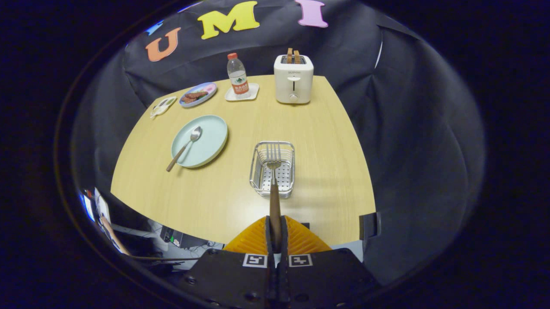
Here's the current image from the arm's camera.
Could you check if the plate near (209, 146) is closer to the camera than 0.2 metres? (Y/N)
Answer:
N
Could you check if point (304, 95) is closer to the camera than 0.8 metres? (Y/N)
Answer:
Y
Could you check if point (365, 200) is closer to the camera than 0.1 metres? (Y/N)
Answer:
N
